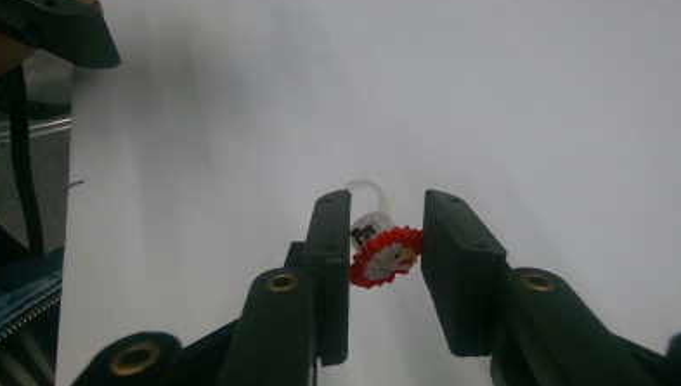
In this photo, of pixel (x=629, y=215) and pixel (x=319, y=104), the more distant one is pixel (x=319, y=104).
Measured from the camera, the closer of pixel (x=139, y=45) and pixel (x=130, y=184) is pixel (x=130, y=184).
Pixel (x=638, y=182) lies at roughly 20 centimetres from the camera.
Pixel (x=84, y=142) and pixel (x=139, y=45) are 9 centimetres apart.
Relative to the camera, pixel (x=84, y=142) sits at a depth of 23 centimetres.
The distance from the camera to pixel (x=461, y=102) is 23 centimetres.
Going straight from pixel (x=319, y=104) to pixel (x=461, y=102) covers 9 centimetres.
